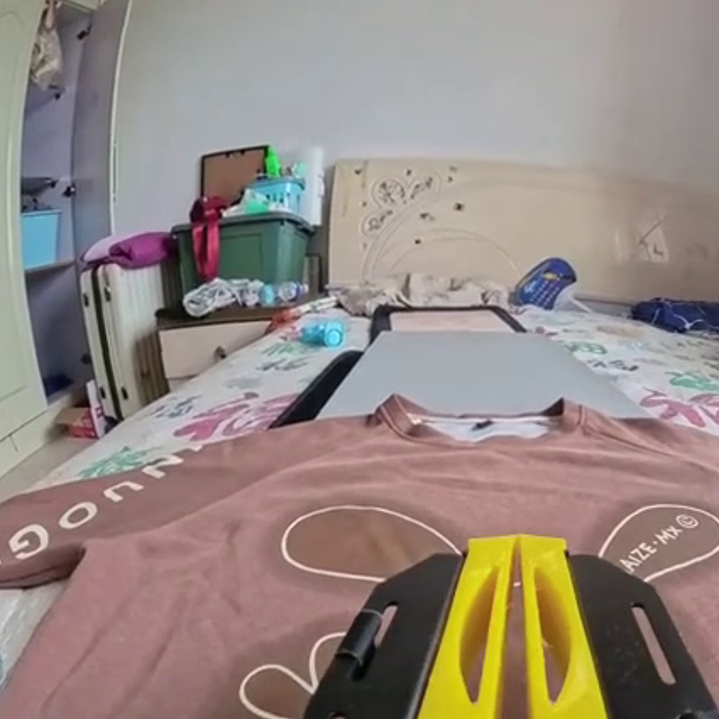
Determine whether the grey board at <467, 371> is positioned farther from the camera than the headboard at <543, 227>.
No
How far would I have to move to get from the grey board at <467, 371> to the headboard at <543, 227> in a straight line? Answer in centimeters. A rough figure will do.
165 centimeters
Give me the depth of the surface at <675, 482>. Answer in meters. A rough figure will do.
0.42 meters
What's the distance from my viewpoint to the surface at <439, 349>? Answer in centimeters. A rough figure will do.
122 centimeters
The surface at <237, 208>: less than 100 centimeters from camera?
No
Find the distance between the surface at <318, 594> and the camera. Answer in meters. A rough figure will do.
0.32 meters
